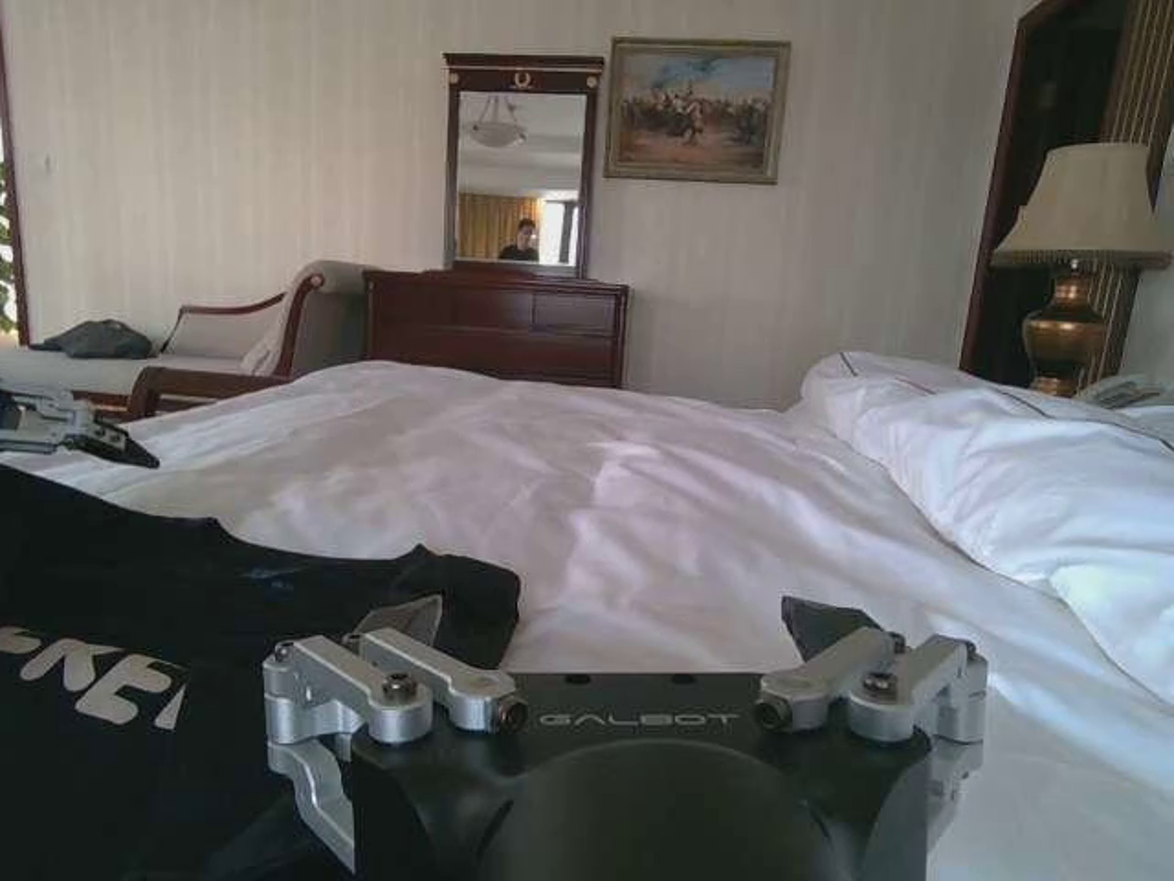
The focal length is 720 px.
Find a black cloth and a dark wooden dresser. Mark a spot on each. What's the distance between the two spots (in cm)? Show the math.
Black cloth: at (107, 338), depth ≈ 332.5 cm
Dark wooden dresser: at (507, 325), depth ≈ 311.9 cm
Gap in the image plane ≈ 189.3 cm
Depth gap = 332.5 − 311.9 = 20.6 cm
Total distance = √(gap in the image plane² + depth gap²) = √(189.3² + 20.6²) = 190.4 cm
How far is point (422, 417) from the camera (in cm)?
109.3
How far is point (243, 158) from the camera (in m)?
3.576
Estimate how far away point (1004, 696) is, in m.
0.415
